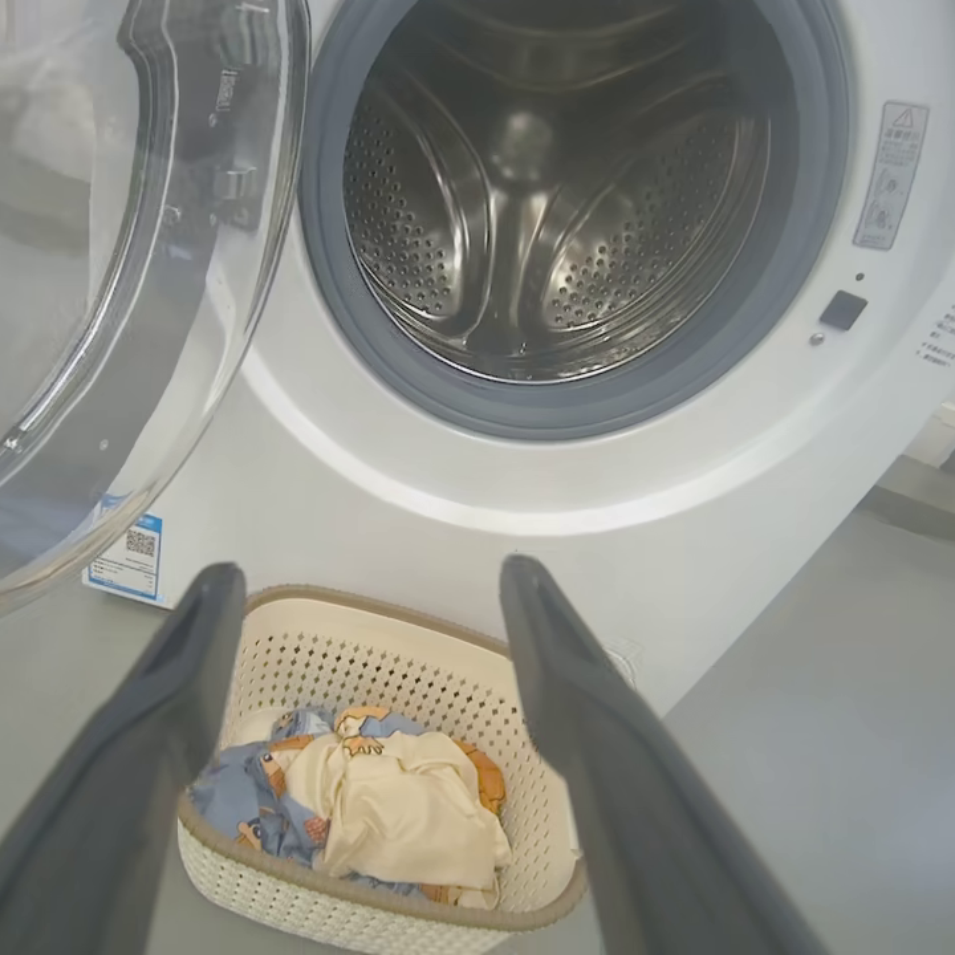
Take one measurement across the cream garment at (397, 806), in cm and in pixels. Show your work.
Actual span ≈ 16.5 cm
Edge pixels: (288, 784), (502, 828)
Span in pixels = √((502 - 288)² + (828 - 784)²) = 218 px
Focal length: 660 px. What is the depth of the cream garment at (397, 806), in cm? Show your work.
Depth = focal length · actual span / span in pixels = 660 · 16.5 / 218 = 50.0 cm
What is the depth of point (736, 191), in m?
0.391
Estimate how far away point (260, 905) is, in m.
0.397
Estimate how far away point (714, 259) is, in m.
0.418
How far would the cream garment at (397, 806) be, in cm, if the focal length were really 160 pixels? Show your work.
Depth = focal length · actual span / span in pixels = 160 · 16.5 / 218 = 12.1 cm
